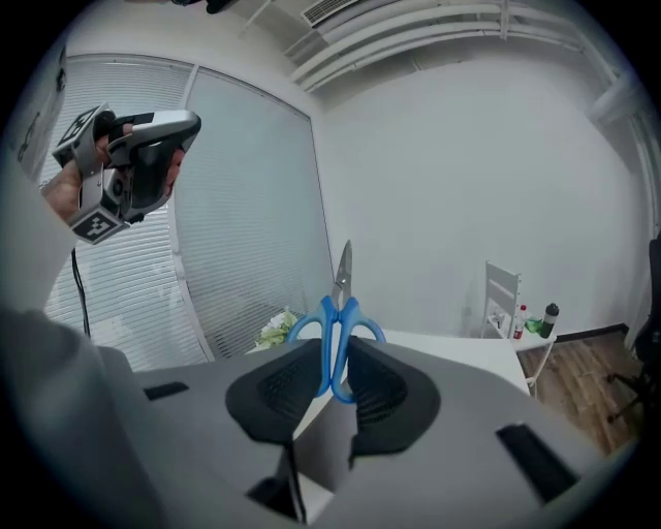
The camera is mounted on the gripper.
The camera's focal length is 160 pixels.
Checking the point at (x=275, y=199) against the point at (x=323, y=122), the farther from the camera turns out to be the point at (x=323, y=122).
In this image, the depth of the point at (x=328, y=134) is roughly 49 inches.
Comparing the point at (x=369, y=136) with the point at (x=211, y=278), the nearer to the camera is the point at (x=211, y=278).
The real-world distance between the point at (x=328, y=134) and the point at (x=275, y=199) is approximately 37 inches.
The point at (x=355, y=166) has a depth from the camera of 48 inches.
Seen from the camera, the point at (x=203, y=333) lies at a depth of 23 inches.
Taking depth into account, the point at (x=369, y=136) and the point at (x=211, y=278) are 61 inches apart.
